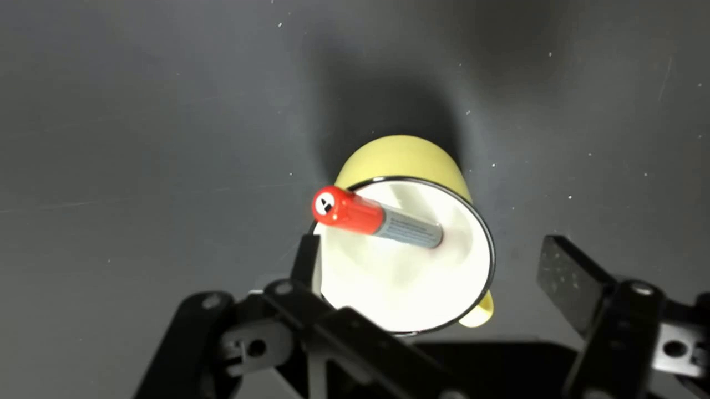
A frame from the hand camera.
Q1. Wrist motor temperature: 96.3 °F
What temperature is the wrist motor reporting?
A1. 96.3 °F

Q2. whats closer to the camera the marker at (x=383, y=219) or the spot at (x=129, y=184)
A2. The marker at (x=383, y=219)

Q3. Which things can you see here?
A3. A mug, a marker, gripper fingers and a dark surface.

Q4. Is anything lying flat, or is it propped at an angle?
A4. The marker is leaning at an angle, with its capped end at the rim of the mug.

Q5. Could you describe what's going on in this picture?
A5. A robot gripper is open above a yellow mug with a white inside and a dark rim. A marker with a red cap and a grey body rests in the mug. The surface underneath is dark grey and dotted with small pale specks.

